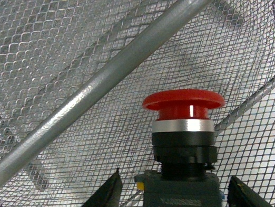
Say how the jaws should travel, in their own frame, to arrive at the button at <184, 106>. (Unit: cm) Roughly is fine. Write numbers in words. one centimetre right, three centimetres up and one centimetre forward
